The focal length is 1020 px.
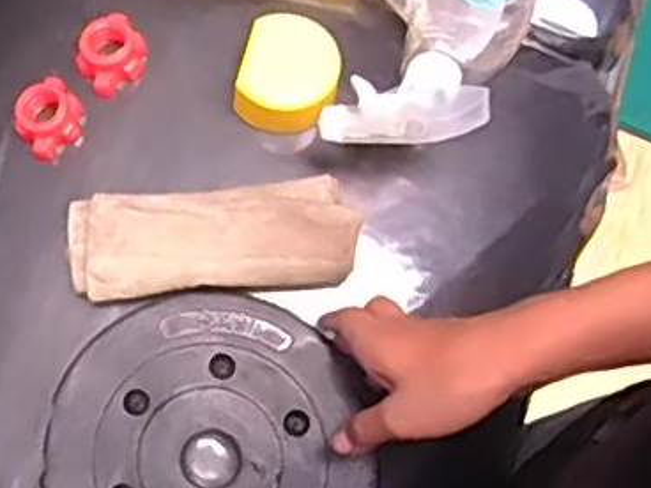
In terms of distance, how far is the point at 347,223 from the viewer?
561 mm

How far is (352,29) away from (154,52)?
132mm

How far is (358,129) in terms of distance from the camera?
1.834ft

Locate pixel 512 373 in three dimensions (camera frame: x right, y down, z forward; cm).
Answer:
(8.0, 5.7, 45.4)

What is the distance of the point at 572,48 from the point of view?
72.4 centimetres

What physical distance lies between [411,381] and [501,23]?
0.317 metres

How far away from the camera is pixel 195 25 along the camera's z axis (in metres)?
0.658

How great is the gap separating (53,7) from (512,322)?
383 mm

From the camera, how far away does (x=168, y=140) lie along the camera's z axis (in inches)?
24.74

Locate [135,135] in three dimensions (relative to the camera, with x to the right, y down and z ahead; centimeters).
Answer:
(-12.0, -6.8, 62.8)

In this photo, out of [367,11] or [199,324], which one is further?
[367,11]

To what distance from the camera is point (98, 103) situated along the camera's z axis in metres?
0.628

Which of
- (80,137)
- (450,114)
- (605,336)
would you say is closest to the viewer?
(605,336)

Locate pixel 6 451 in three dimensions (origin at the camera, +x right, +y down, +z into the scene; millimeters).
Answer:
(-186, 121, 574)

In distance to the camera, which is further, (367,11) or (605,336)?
(367,11)

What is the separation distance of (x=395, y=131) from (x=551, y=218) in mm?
146

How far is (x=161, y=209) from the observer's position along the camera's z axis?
1.857 ft

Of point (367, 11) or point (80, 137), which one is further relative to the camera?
point (367, 11)

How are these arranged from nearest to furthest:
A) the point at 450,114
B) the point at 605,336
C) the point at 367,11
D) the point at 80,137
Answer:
the point at 605,336 < the point at 450,114 < the point at 80,137 < the point at 367,11

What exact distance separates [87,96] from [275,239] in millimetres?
165

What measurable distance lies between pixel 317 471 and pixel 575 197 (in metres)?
0.247

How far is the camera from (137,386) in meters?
0.554

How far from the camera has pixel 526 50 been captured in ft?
2.289
